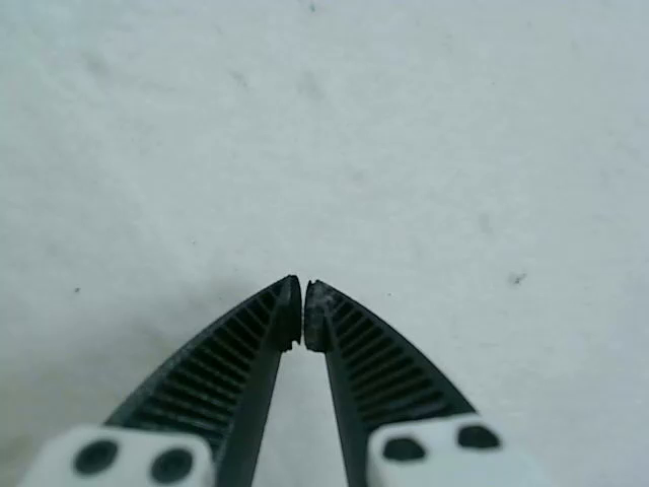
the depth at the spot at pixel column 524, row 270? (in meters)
roughly 0.171 meters
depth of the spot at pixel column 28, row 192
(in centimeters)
roughly 13.4 centimeters
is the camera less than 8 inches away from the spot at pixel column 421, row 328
yep
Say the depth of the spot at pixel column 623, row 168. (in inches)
roughly 7.3 inches
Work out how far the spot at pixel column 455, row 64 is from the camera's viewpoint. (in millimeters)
roughly 171 millimeters
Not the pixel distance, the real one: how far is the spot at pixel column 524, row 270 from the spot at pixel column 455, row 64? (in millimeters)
roughly 80 millimeters
